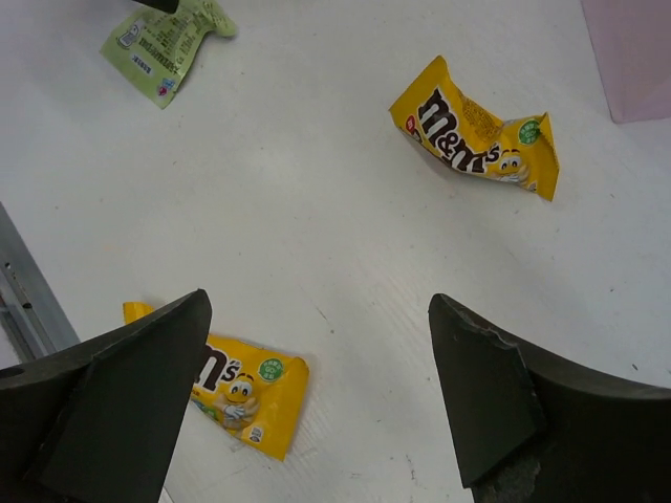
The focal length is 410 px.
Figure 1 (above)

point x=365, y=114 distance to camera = 32 cm
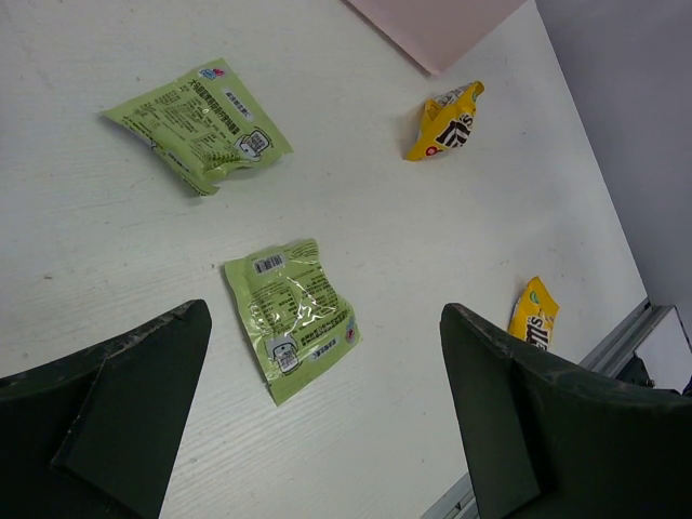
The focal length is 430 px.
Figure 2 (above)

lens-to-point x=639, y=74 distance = 66 cm
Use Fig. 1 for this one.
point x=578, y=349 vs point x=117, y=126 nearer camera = point x=578, y=349
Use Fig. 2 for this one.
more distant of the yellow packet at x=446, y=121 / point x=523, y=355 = the yellow packet at x=446, y=121
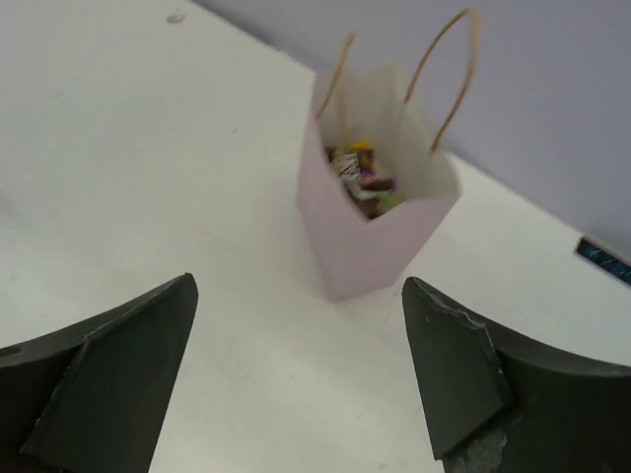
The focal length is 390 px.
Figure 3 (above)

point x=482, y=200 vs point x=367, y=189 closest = point x=367, y=189
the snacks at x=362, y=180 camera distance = 33 cm
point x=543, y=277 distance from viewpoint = 49 cm
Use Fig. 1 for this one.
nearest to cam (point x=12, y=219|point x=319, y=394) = point x=319, y=394
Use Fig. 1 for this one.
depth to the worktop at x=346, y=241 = 30 cm
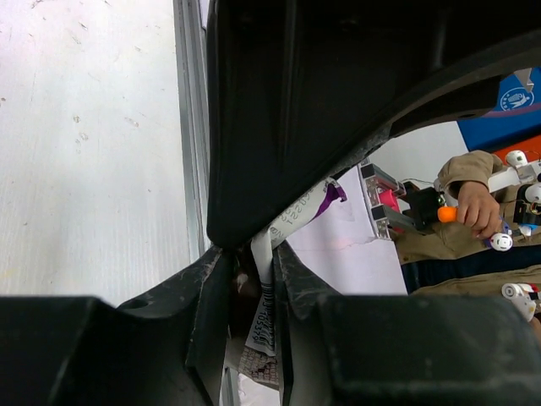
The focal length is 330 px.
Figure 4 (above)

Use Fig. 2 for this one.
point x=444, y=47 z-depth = 45 cm
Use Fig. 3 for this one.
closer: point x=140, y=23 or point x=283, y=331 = point x=283, y=331
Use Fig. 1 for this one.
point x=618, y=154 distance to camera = 30 cm
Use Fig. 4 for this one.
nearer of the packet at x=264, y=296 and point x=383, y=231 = the packet at x=264, y=296
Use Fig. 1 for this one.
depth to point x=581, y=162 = 30 cm
